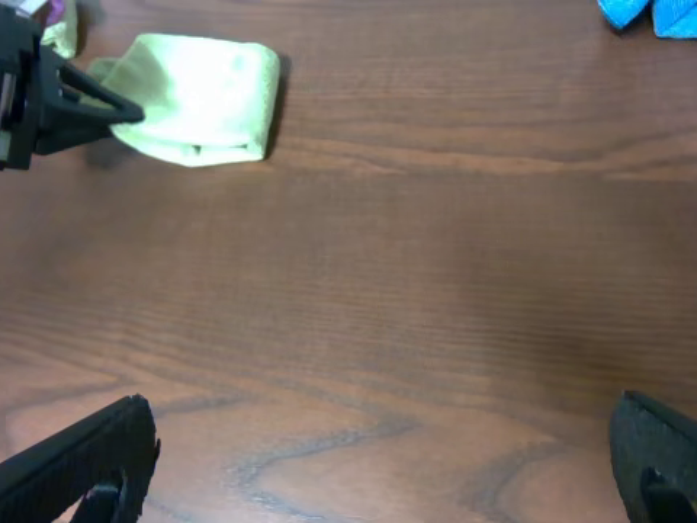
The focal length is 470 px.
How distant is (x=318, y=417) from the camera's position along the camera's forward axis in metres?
0.290

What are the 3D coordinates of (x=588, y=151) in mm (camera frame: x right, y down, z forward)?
(173, -79, 329)

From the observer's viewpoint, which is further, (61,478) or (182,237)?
(182,237)

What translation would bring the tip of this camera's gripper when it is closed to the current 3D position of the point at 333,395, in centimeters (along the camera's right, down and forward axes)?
(-1.4, 4.9, 19.9)

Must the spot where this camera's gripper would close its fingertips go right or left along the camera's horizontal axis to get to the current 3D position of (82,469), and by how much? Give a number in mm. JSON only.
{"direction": "left", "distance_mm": 48}

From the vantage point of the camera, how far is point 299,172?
37.9 centimetres

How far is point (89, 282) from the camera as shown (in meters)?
0.378

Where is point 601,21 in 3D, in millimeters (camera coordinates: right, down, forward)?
(213, -202, 381)

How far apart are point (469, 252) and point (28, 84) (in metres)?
0.319

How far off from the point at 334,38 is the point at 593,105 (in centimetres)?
24.0

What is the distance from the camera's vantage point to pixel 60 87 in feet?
1.124

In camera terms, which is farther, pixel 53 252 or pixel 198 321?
pixel 53 252

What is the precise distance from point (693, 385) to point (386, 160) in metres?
0.247

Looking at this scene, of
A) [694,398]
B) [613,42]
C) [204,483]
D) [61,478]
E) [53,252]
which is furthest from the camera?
[53,252]

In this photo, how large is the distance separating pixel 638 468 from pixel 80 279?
399 millimetres

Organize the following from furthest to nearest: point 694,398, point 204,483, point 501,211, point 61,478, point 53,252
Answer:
point 53,252 → point 501,211 → point 204,483 → point 694,398 → point 61,478

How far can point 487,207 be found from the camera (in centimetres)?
32.8

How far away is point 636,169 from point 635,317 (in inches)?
4.31

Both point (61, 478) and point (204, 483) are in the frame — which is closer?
point (61, 478)

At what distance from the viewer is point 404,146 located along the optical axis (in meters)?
0.368

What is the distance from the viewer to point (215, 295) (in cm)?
34.6

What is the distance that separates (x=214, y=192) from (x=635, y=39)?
363 mm

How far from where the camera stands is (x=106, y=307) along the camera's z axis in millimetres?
363

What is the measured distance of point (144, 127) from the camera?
0.387m

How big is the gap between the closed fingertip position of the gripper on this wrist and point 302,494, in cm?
20.6

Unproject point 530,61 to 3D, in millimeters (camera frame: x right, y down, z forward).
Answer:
(150, -165, 378)

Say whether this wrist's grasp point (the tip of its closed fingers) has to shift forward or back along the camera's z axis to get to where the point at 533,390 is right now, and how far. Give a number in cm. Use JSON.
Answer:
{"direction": "forward", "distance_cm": 17.3}
